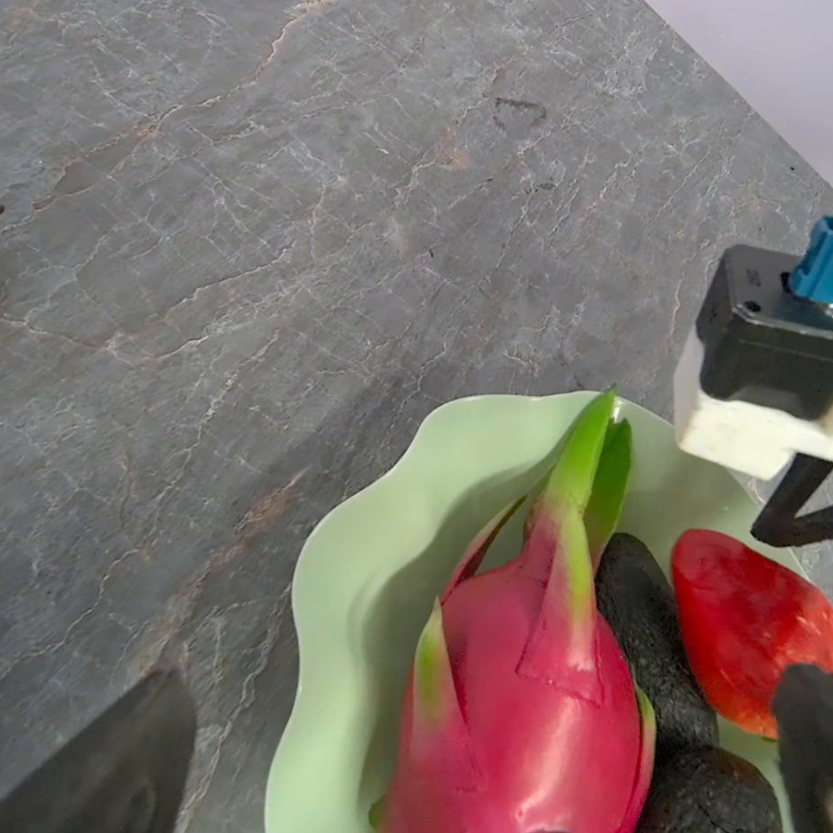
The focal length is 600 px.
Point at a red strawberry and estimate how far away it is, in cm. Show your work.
Location: (754, 625)
Opposite edges: (694, 673), (790, 570)
Size in the image = √((790 - 694)² + (673 - 570)²) = 141 px
Actual size ≈ 5.2 cm
Depth = focal length · actual size / size in the image = 600 · 5.2 / 141 = 22.1 cm
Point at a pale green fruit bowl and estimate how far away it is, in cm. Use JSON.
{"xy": [344, 579], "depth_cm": 22.4}
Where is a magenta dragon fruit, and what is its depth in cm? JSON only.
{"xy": [522, 744], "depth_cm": 17.8}
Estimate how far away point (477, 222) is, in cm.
38.2
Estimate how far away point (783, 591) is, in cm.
22.9
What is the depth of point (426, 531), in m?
0.26
